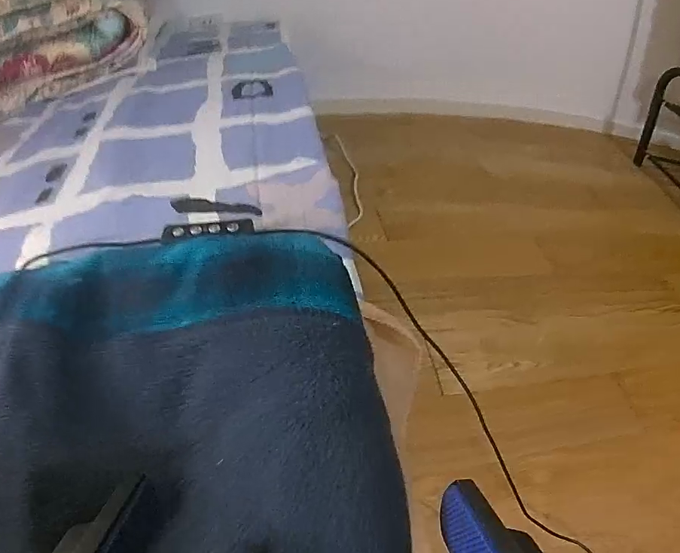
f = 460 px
Q: Is it more than 50 cm from the camera to the surface at column 145, row 274? Reply YES or NO.
A: NO
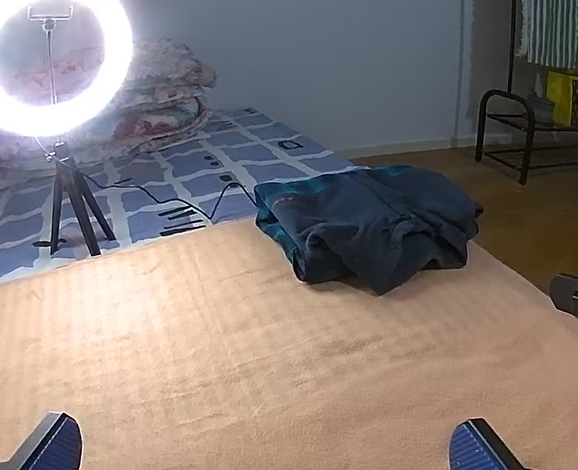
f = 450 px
Q: Is it more than 400 cm from the camera to the surface at column 526, row 174? Reply YES or NO.
A: NO
